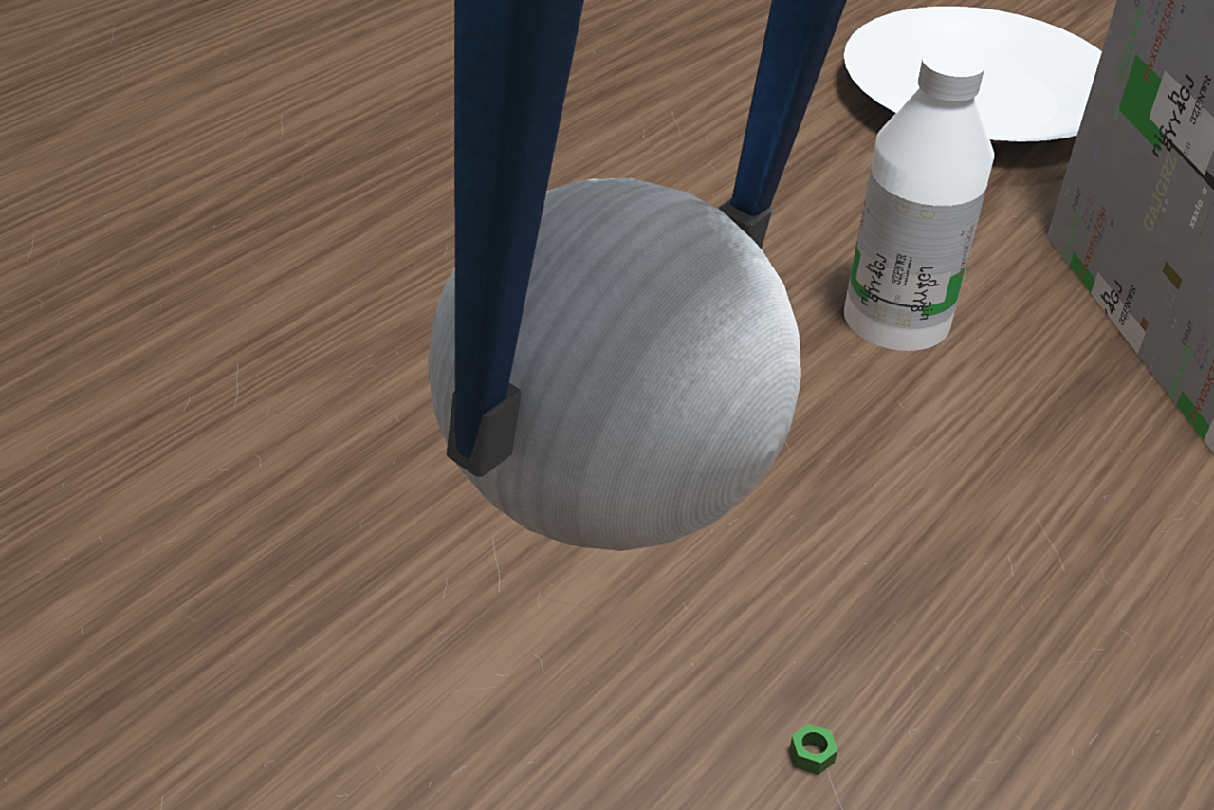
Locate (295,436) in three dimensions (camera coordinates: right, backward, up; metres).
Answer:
(-0.152, -0.685, -0.016)

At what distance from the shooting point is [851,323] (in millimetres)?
766

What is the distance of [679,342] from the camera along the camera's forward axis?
222 mm

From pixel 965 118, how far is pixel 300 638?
395 mm

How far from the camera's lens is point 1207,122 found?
2.223 feet

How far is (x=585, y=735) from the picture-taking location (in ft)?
1.841

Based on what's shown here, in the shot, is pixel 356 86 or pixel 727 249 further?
pixel 356 86

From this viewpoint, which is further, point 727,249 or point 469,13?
point 727,249

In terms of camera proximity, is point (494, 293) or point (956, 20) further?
point (956, 20)

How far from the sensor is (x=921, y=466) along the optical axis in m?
0.687

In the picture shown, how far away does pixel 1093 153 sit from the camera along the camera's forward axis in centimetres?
78.1

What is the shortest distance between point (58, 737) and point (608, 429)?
0.413 metres

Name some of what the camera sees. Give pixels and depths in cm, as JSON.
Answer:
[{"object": "nut", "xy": [817, 740], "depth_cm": 55.9}, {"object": "bottle", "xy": [921, 208], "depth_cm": 69.6}]

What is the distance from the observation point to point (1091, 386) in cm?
73.8

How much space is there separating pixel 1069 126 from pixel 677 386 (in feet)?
2.545

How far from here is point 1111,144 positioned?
0.763m

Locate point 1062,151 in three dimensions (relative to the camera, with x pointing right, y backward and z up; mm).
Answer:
(298, -919, 166)

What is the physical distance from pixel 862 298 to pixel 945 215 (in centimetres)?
7.1
